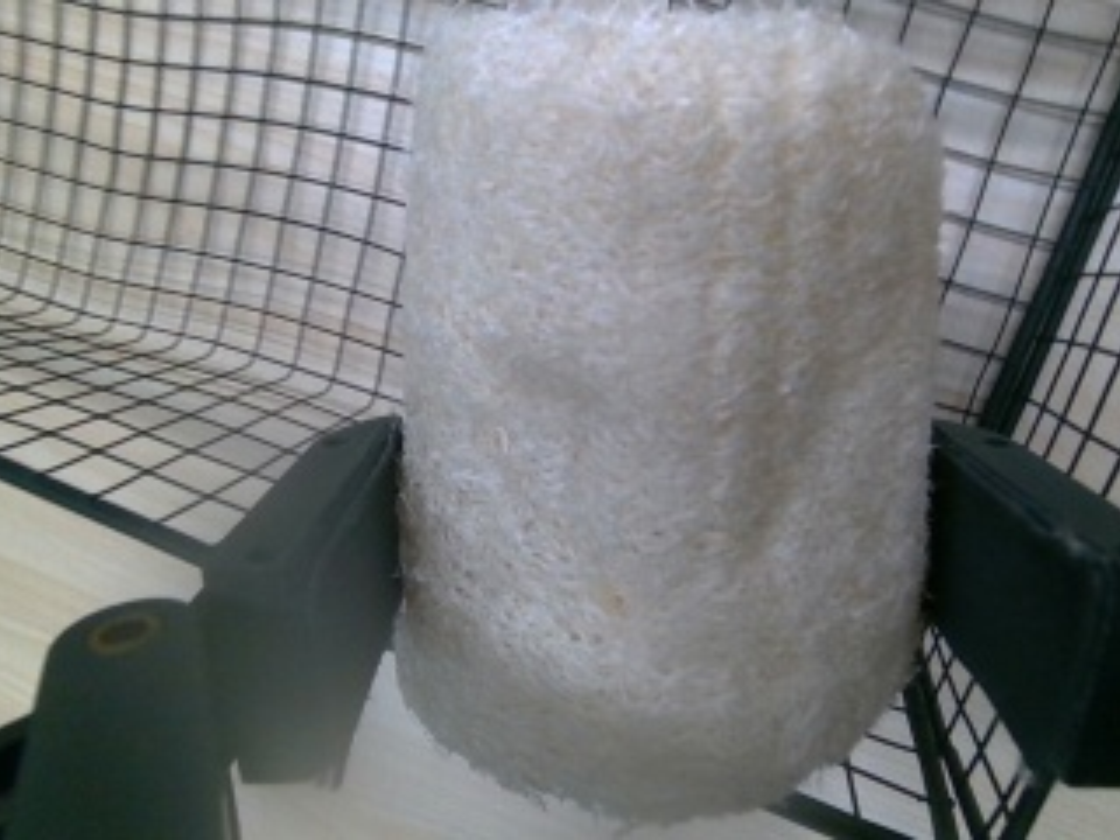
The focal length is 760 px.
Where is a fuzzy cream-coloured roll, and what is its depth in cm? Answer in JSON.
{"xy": [673, 288], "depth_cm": 6.7}
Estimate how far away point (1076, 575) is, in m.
0.067
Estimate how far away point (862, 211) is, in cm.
6.9
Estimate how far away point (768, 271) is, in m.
0.067
